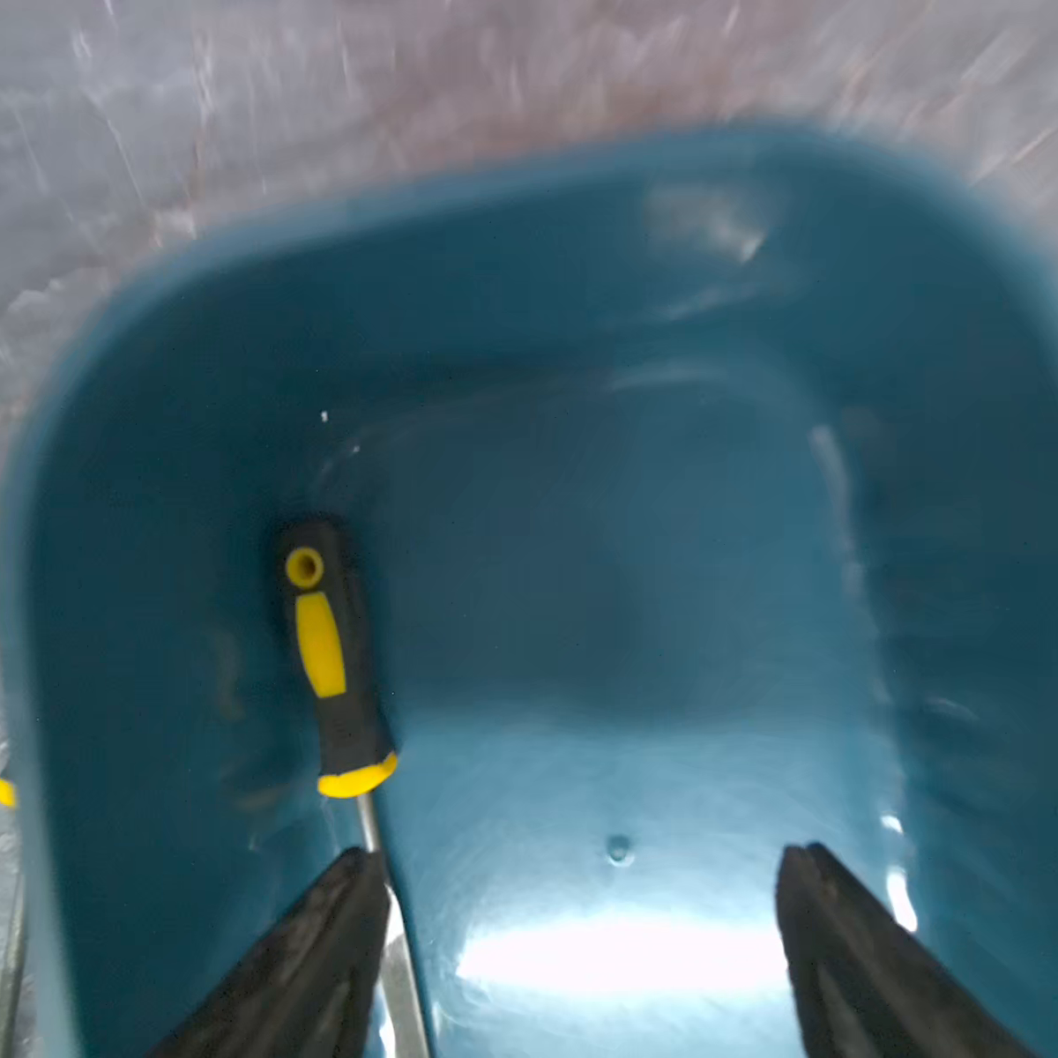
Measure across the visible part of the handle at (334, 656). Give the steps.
Actual size ≈ 6.0 cm
Endpoints: (308, 520), (361, 793)
Apparent size = √((361 − 308)² + (793 − 520)²) = 278 px
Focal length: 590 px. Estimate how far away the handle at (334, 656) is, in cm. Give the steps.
Distance = focal length × actual size / apparent size = 590 × 6.0 / 278 = 12.7 cm
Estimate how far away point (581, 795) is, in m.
0.146
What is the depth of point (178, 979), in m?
0.100
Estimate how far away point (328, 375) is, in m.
0.128
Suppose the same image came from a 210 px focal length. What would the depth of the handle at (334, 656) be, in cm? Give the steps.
Distance = focal length × actual size / apparent size = 210 × 6.0 / 278 = 4.5 cm
